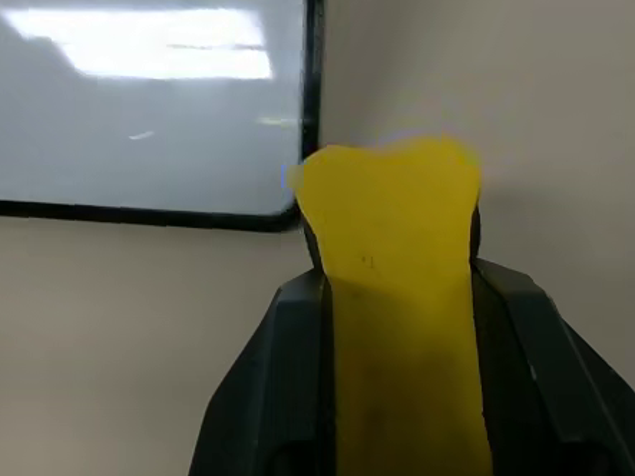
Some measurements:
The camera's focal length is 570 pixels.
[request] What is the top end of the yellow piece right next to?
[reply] The corner of the black-edged panel
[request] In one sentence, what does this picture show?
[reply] It shows a yellow piece between dark parts reaching toward the corner of a shiny, black-bordered pale panel on a plain light surface.
[request] what is distance of the spot at pixel [331, 366] to the camera
No need to be exact.
[reply] 0.08 m
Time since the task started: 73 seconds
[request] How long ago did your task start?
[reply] 73 seconds ago
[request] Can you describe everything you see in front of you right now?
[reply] I see a plain, light beige-grey surface with part of a flat, pale panel with a black border and rounded corner at the upper left, reflecting a bright light. A yellow piece with dark parts on both sides reaches up from the bottom of the view, and it looks like part of my gripper or something held in it.
